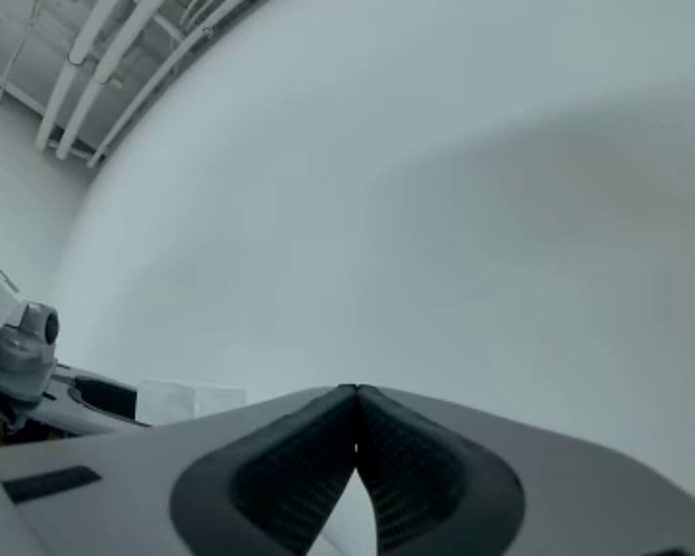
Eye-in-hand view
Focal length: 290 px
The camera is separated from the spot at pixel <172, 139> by 599 mm.
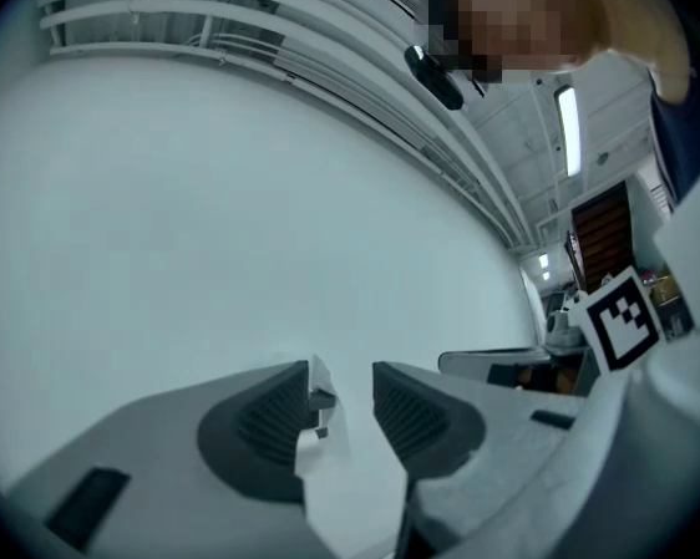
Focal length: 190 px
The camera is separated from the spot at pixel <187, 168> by 383 mm.
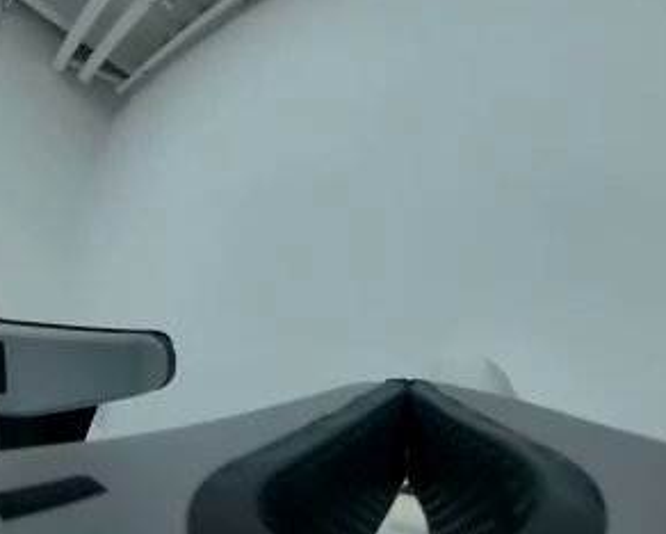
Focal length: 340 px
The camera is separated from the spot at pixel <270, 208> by 734 mm.
